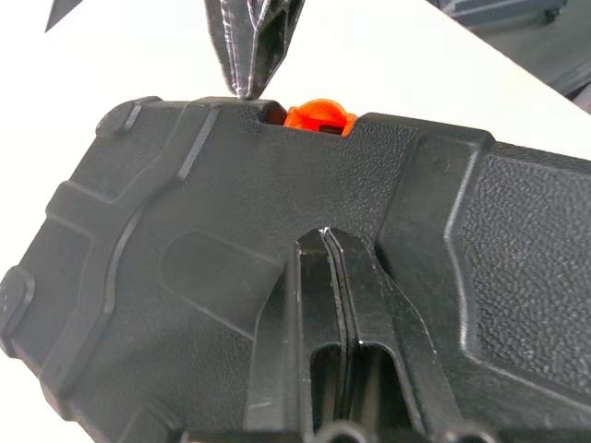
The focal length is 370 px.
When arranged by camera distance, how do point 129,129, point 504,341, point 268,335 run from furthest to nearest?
point 129,129 > point 504,341 > point 268,335

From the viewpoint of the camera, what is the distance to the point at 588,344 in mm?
81

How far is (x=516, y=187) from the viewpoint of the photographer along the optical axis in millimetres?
97

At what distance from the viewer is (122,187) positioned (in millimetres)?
160

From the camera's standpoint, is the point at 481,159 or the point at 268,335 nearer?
the point at 268,335

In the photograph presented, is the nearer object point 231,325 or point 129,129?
point 231,325

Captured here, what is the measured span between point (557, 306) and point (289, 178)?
0.268ft

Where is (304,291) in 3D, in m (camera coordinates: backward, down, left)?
(-0.067, 0.013, -0.002)

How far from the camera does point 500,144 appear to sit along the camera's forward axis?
10.1cm

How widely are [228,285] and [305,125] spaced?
0.064 m

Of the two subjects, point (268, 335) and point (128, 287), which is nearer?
point (268, 335)

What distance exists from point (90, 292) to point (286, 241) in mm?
95

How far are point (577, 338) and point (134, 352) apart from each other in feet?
0.442

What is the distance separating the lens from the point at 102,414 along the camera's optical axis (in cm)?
13.1

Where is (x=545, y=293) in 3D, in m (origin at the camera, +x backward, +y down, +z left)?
(-0.088, 0.018, -0.061)

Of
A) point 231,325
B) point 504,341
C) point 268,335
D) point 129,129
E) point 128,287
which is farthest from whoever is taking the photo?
point 129,129

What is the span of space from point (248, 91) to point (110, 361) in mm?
112

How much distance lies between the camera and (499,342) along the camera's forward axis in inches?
3.45

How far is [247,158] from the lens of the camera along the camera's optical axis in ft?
0.436

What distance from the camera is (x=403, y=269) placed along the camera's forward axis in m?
0.099

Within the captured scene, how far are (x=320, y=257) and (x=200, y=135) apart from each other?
0.089 meters

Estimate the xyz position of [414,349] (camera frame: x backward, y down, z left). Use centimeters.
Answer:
(-6.1, 2.2, -2.0)

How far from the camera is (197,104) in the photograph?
15.6cm
